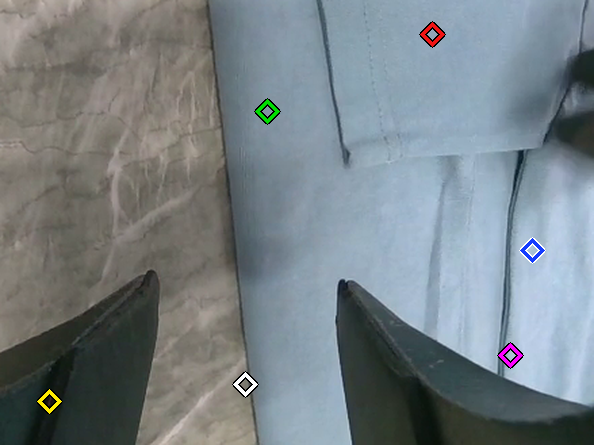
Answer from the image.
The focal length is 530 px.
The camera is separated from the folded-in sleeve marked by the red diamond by 215mm.
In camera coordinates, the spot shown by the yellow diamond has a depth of 76mm.
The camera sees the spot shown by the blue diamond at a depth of 294mm.
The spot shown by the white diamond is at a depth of 208mm.
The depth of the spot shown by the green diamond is 184mm.
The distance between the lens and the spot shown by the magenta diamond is 305mm.
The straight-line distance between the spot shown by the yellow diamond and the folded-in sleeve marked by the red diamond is 195mm.
